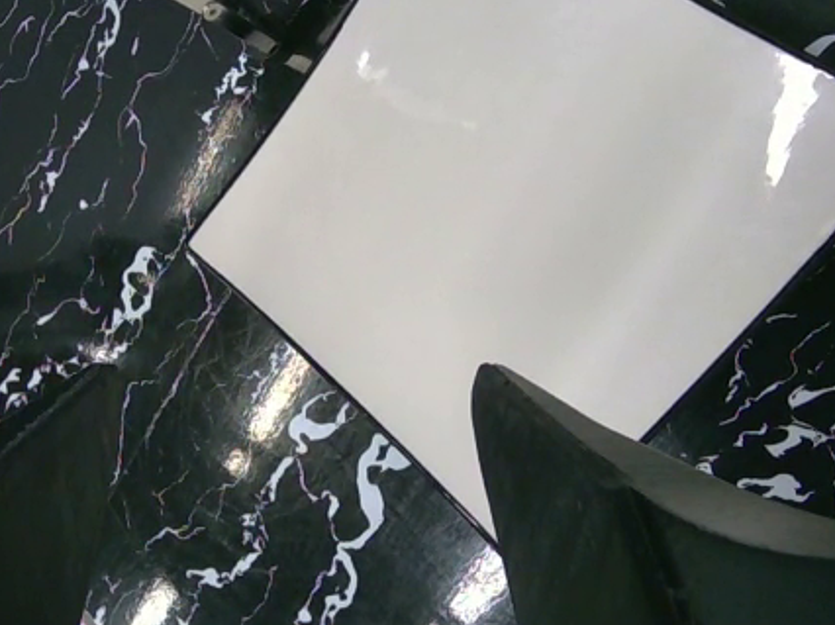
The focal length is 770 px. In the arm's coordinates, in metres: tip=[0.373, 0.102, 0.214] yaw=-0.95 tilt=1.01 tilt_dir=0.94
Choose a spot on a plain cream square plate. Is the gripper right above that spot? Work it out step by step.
Plain cream square plate: pixel (538, 167)
Going straight down, the gripper lands at: (514, 352)
Error right in the image ≈ 0.016 m
Error up in the image ≈ 0.074 m
Image right, in the arm's axes = (cos(yaw), sin(yaw)) = (cos(-0.95), sin(-0.95)) = (0.582, -0.813)
Image up, in the arm's axes = (-sin(yaw), cos(yaw)) = (0.813, 0.582)
Move = error right × image right + error up × image up = 0.016 × (0.582, -0.813) + 0.074 × (0.813, 0.582) = (0.069, 0.030) m
New position = tip + move = (0.373, 0.102) + (0.069, 0.030) = (0.442, 0.132) m
Distance to move = √(0.069² + 0.030²) = 0.075 m
Lined up (within 0.02 m)? 0.075 ≥ 0.02, so no
